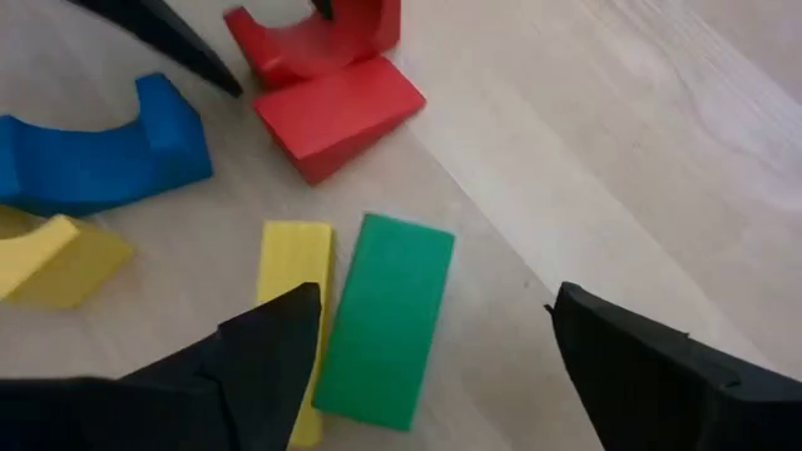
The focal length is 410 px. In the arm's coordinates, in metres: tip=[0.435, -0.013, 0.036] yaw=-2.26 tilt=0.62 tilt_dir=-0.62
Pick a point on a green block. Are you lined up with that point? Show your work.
Green block: pixel (381, 318)
Spot straight below the gripper: (442, 300)
Offset right in the image ≈ -0.018 m
Offset up in the image ≈ -0.005 m
Image right, in the arm's axes = (cos(yaw), sin(yaw)) = (cos(-2.26), sin(-2.26)) = (-0.636, -0.772)
Image up, in the arm's axes = (-sin(yaw), cos(yaw)) = (0.772, -0.636)
Move = offset right × image right + offset up × image up = -0.018 × (-0.636, -0.772) + (-0.005) × (0.772, -0.636) = (0.008, 0.017) m
New position = tip + move = (0.435, -0.013) + (0.008, 0.017) = (0.443, 0.004) m
Distance to move = √(0.008² + 0.017²) = 0.019 m
Lined up (within 0.02 m)? 0.019 < 0.02, so yes
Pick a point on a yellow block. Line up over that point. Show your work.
Yellow block: pixel (295, 261)
Spot straight below the gripper: (442, 300)
Offset right in the image ≈ -0.049 m
Offset up in the image ≈ 0.014 m
Image right, in the arm's axes = (cos(yaw), sin(yaw)) = (cos(-2.26), sin(-2.26)) = (-0.636, -0.772)
Image up, in the arm's axes = (-sin(yaw), cos(yaw)) = (0.772, -0.636)
Move = offset right × image right + offset up × image up = -0.049 × (-0.636, -0.772) + 0.014 × (0.772, -0.636) = (0.042, 0.029) m
New position = tip + move = (0.435, -0.013) + (0.042, 0.029) = (0.477, 0.016) m
Distance to move = √(0.042² + 0.029²) = 0.051 m
Lined up to begin with (within 0.02 m)? 0.051 ≥ 0.02, so no
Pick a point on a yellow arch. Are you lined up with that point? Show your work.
Yellow arch: pixel (52, 262)
Spot straight below the gripper: (442, 300)
Offset right in the image ≈ -0.120 m
Offset up in the image ≈ 0.010 m
Image right, in the arm's axes = (cos(yaw), sin(yaw)) = (cos(-2.26), sin(-2.26)) = (-0.636, -0.772)
Image up, in the arm's axes = (-sin(yaw), cos(yaw)) = (0.772, -0.636)
Move = offset right × image right + offset up × image up = -0.120 × (-0.636, -0.772) + 0.010 × (0.772, -0.636) = (0.084, 0.086) m
New position = tip + move = (0.435, -0.013) + (0.084, 0.086) = (0.519, 0.073) m
Distance to move = √(0.084² + 0.086²) = 0.120 m
Lined up (within 0.02 m)? 0.120 ≥ 0.02, so no
